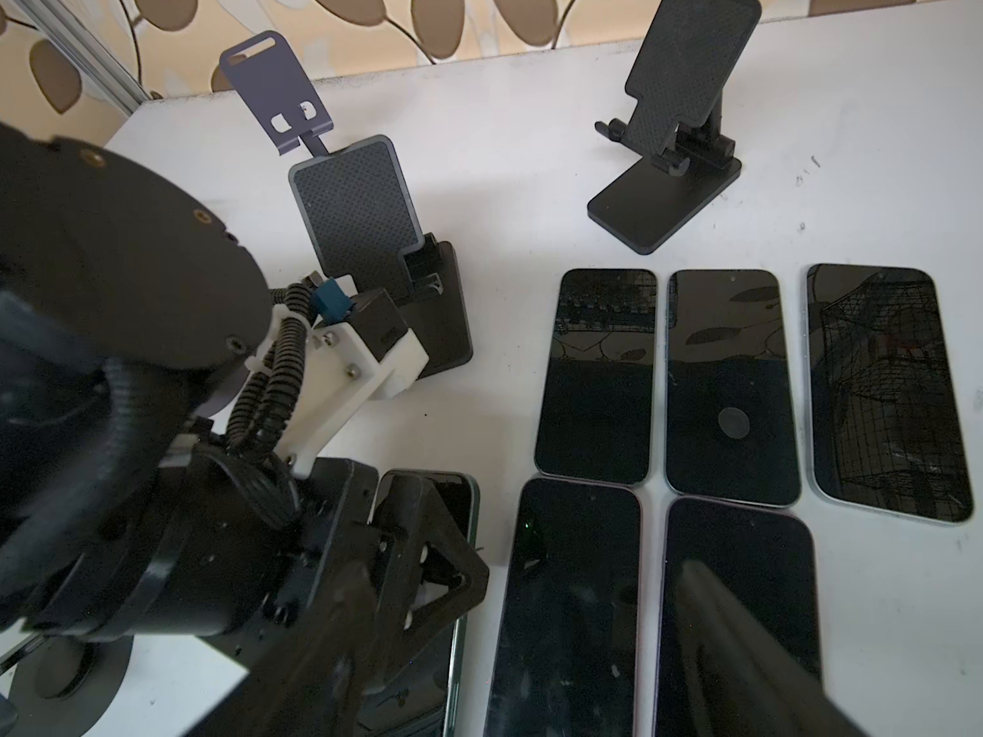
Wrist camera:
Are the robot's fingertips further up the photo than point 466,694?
yes
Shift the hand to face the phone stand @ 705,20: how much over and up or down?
11.5 centimeters right / 13.1 centimeters up
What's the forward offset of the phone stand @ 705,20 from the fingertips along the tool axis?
roughly 26.0 centimeters
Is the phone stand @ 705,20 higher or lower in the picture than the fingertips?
higher
